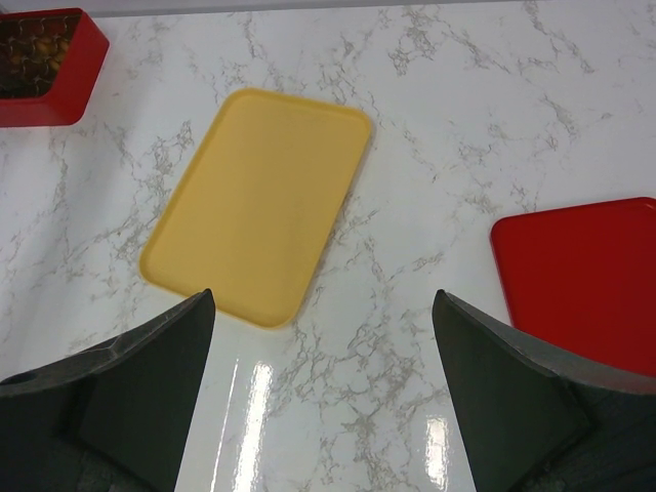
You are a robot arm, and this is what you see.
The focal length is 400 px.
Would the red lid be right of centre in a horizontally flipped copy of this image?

no

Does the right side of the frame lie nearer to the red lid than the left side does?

yes

